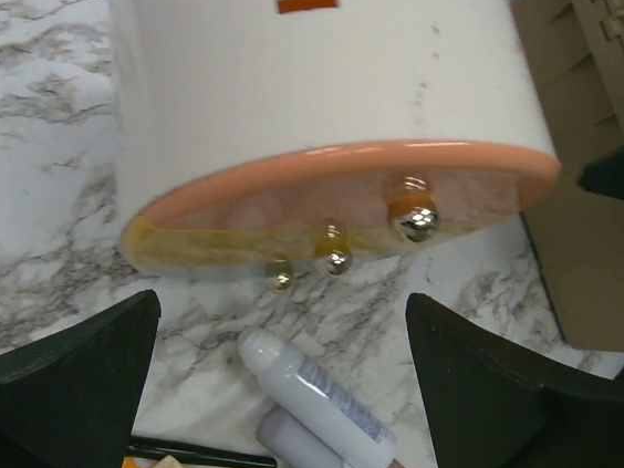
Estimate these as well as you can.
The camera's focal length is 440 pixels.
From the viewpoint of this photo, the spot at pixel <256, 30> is 14.5 cm away.
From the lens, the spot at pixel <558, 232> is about 51.2 cm away.
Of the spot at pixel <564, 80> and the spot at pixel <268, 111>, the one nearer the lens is the spot at pixel <268, 111>.
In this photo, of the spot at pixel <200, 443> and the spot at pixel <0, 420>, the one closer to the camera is the spot at pixel <0, 420>.
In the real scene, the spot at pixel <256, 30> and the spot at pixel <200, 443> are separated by 29.8 cm, point to point.
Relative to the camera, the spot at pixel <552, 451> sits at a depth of 6.4 cm.
